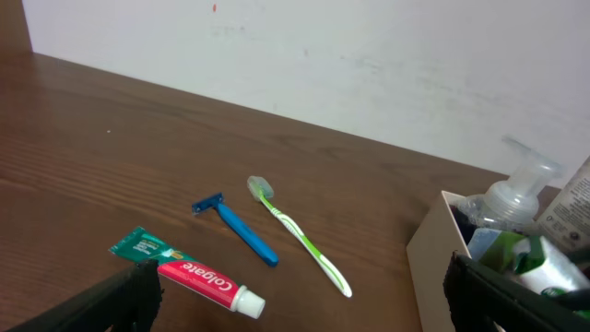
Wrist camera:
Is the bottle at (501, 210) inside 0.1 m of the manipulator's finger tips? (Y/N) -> N
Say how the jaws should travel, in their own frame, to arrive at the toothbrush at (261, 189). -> 0.045 m left, then 0.120 m down, then 0.256 m forward
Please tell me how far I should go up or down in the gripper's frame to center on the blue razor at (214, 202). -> 0.116 m down
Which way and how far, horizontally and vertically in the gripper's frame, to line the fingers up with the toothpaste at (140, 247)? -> 0.142 m left, then 0.112 m down
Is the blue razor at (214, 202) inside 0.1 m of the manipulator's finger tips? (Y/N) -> N
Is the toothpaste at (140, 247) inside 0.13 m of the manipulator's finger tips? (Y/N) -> N
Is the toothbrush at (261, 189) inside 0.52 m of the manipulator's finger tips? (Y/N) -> Y
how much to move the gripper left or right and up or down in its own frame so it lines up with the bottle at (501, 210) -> 0.188 m right, then 0.085 m down
